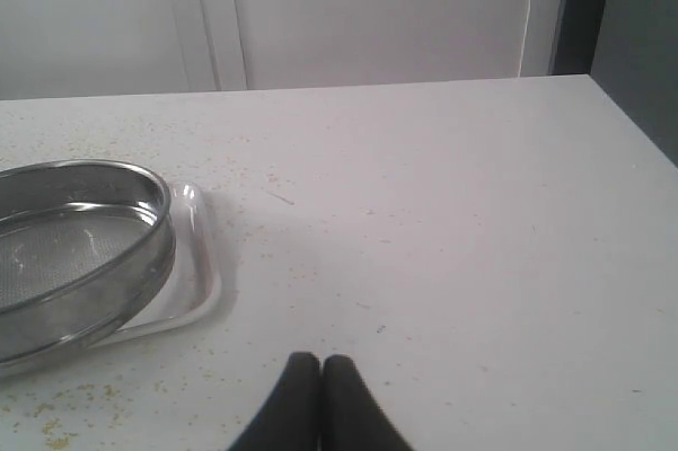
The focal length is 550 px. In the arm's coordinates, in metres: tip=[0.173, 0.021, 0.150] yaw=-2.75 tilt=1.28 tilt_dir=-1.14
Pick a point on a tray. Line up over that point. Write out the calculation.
Tray: pixel (188, 295)
Spot straight below the gripper: below the image
Gap right in the image ≈ -0.108 m
Gap up in the image ≈ 0.216 m
Image right, in the arm's axes = (cos(yaw), sin(yaw)) = (cos(-2.75), sin(-2.75)) = (-0.924, -0.382)
Image up, in the arm's axes = (-sin(yaw), cos(yaw)) = (0.382, -0.924)
Move = gap right × image right + gap up × image up = -0.108 × (-0.924, -0.382) + 0.216 × (0.382, -0.924) = (0.182, -0.158) m
New position = tip + move = (0.173, 0.021) + (0.182, -0.158) = (0.355, -0.137) m
Length of the move = √(0.182² + (-0.158)²) = 0.241 m
Already lined up (within 0.02 m)? 0.241 ≥ 0.02, so no
